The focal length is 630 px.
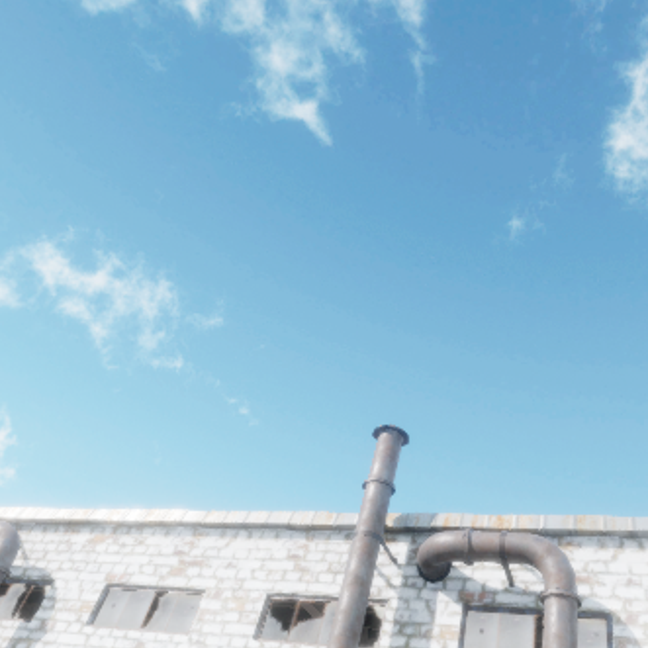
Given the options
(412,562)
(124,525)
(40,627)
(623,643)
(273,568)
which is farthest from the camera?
(124,525)

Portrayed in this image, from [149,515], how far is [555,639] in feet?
35.5

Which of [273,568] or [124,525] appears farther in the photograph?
[124,525]

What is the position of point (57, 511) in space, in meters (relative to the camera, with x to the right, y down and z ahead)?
(-7.06, 5.30, 18.19)

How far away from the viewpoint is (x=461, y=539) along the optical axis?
38.6 ft

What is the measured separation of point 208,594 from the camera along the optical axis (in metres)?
14.6

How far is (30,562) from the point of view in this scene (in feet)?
57.4

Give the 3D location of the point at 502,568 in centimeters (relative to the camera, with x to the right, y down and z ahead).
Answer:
(375, 516, 1225)

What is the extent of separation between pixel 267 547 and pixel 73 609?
4.99m

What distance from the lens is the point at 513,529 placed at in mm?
12530

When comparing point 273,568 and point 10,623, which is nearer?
point 273,568

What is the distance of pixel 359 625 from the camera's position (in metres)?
11.5

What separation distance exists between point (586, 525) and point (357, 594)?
4.84m

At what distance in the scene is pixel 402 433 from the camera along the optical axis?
14.5m

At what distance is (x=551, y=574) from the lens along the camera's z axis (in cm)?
1058

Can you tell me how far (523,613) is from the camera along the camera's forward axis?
1153cm

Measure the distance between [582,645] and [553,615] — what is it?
931 cm

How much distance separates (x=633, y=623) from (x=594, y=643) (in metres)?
6.72

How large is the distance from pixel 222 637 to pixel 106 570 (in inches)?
163

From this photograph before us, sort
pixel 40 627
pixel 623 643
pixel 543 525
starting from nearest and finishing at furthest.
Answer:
pixel 623 643, pixel 543 525, pixel 40 627

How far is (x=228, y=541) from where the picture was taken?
15.5 metres

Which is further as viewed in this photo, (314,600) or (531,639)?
(531,639)

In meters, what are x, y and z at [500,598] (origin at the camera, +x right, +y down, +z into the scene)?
(3.59, 5.59, 11.84)
